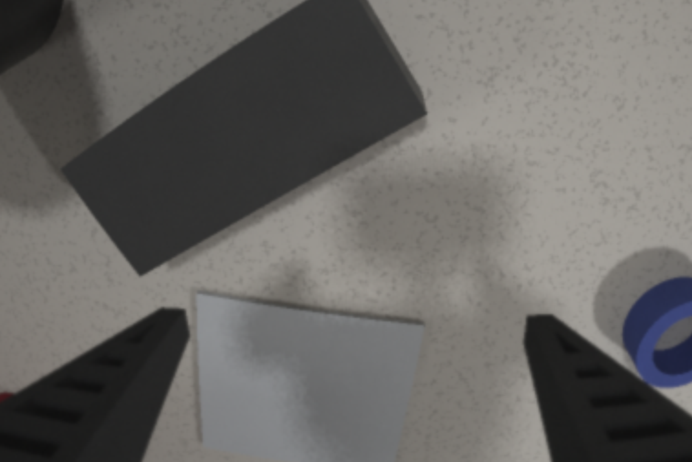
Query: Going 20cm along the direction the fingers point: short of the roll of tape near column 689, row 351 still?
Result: no
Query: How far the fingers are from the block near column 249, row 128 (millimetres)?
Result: 96mm
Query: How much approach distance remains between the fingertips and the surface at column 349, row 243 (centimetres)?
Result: 11.7cm
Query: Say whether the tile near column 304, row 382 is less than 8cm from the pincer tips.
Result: no
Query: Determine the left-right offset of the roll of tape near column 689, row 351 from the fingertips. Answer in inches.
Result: right 5.5in
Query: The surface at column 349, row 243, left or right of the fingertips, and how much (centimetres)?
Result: left 1.0cm
